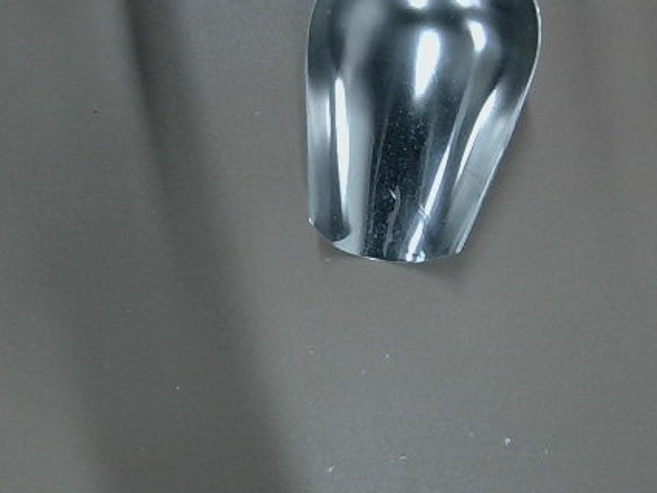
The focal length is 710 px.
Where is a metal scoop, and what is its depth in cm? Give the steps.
Position in the image: (421, 122)
Edges: (310, 30), (534, 74)
Size in the image = sqrt((534 - 310)^2 + (74 - 30)^2) = 228 px
True size ≈ 10.0 cm
Distance = focal length * true size / size in the image = 710 * 10.0 / 228 = 31.1 cm
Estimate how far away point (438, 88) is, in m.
0.312
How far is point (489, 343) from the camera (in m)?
0.338
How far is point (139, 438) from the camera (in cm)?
34.5
